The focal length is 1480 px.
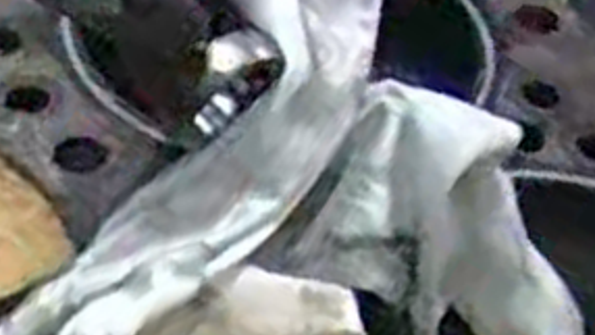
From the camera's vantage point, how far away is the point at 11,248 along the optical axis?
0.430m

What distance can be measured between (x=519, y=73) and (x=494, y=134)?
11.9cm

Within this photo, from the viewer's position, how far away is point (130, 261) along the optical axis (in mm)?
369

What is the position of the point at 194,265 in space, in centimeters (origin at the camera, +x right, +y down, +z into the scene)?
(-2.5, 2.4, 36.2)

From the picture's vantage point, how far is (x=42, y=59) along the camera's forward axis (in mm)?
478

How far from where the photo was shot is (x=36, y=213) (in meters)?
0.433

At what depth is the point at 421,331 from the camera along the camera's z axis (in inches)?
17.29

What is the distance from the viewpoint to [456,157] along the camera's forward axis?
0.421 metres

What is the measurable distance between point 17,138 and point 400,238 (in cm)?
11.9

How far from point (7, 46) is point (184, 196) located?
133mm

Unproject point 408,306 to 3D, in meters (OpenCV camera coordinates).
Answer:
(0.033, 0.041, 0.436)

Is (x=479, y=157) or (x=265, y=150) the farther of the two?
(x=479, y=157)

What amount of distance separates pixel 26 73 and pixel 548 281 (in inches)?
6.90

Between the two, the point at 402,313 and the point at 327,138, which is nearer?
the point at 327,138

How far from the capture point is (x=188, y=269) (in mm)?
362

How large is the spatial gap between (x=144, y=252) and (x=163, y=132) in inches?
3.56

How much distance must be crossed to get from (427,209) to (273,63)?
8.3cm

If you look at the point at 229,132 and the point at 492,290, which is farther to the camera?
the point at 492,290

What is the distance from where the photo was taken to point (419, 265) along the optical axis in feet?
1.428

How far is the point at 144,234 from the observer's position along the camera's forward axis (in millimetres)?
373

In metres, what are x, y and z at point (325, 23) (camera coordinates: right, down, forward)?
(0.007, -0.036, 0.379)
